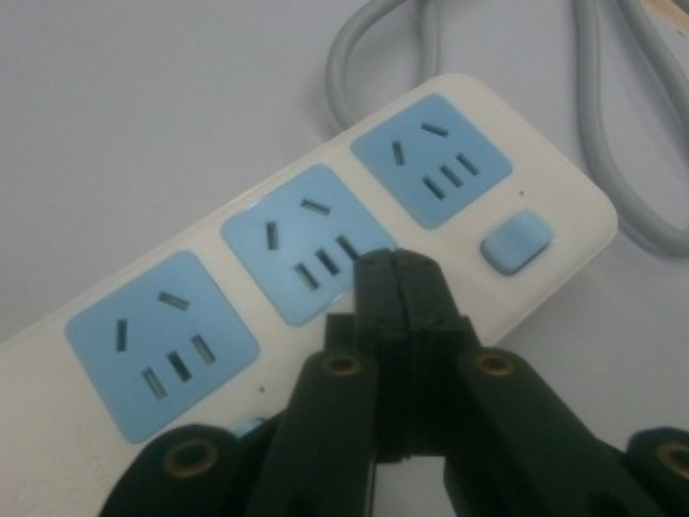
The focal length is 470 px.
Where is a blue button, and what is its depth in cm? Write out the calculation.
Position in the image: (519, 238)
Opposite edges: (502, 226), (532, 257)
Apparent size = sqrt((532 - 502)**2 + (257 - 226)**2) = 43 px
Actual size ~ 1.1 cm
Distance = focal length * actual size / apparent size = 470 * 1.1 / 43 = 12.0 cm
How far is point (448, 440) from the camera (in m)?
0.076
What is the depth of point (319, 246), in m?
0.118
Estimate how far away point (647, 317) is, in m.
0.146
